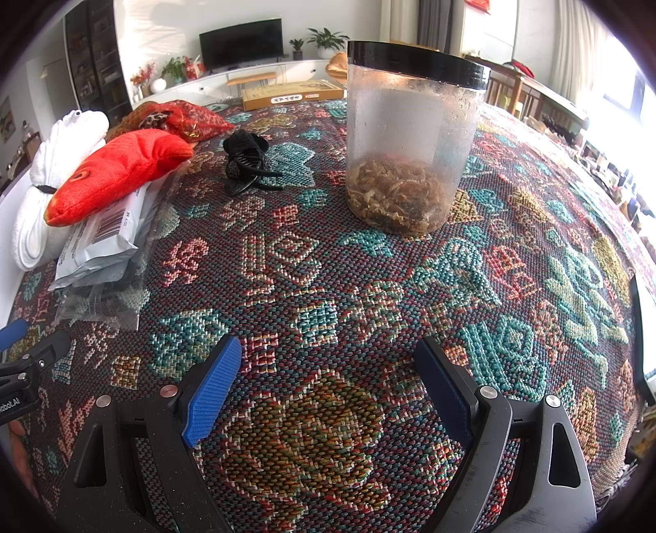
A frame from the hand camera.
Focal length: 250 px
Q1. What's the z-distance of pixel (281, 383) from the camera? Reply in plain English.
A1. Along the camera's viewing axis, pixel (281, 383) is 4.2 inches out.

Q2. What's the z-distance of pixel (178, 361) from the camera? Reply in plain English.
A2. Along the camera's viewing axis, pixel (178, 361) is 4.4 inches out.

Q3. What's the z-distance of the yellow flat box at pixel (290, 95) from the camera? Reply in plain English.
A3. Along the camera's viewing axis, the yellow flat box at pixel (290, 95) is 14.0 inches out.

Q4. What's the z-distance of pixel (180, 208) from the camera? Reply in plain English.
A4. Along the camera's viewing axis, pixel (180, 208) is 7.4 inches out.

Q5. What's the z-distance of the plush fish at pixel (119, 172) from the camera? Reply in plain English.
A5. Along the camera's viewing axis, the plush fish at pixel (119, 172) is 4.7 inches out.

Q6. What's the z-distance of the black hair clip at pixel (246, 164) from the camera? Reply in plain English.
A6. Along the camera's viewing axis, the black hair clip at pixel (246, 164) is 7.5 inches out.

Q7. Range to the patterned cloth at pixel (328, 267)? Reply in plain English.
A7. The camera depth at the patterned cloth at pixel (328, 267) is 5.7 inches.

